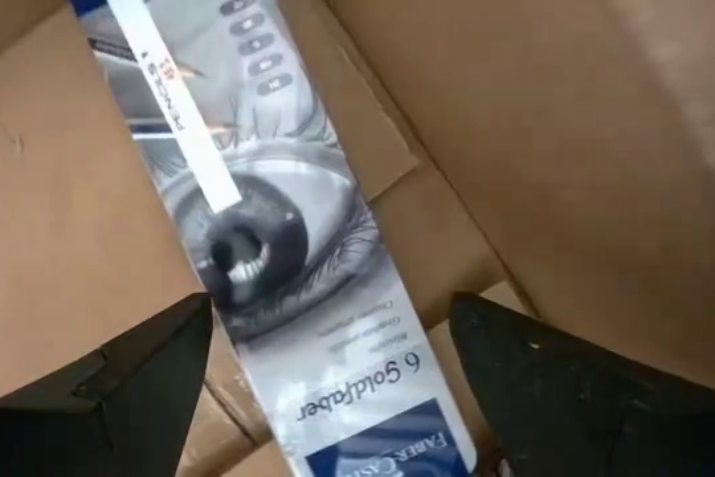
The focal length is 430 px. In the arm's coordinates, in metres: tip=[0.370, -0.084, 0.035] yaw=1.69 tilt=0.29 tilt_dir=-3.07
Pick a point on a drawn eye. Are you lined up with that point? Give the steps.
Drawn eye: pixel (299, 284)
Going straight down, the gripper lands at: (335, 304)
Offset right in the image ≈ -0.009 m
Offset up in the image ≈ 0.005 m
Image right, in the arm's axes = (cos(yaw), sin(yaw)) = (cos(1.69), sin(1.69)) = (-0.119, 0.993)
Image up, in the arm's axes = (-sin(yaw), cos(yaw)) = (-0.993, -0.119)
Move = offset right × image right + offset up × image up = -0.009 × (-0.119, 0.993) + 0.005 × (-0.993, -0.119) = (-0.004, -0.010) m
Goal = tip + move = (0.370, -0.084) + (-0.004, -0.010) = (0.366, -0.094) m
Length of the move = √((-0.004)² + (-0.010)²) = 0.011 m
Lined up (within 0.02 m)? 0.011 < 0.02, so yes
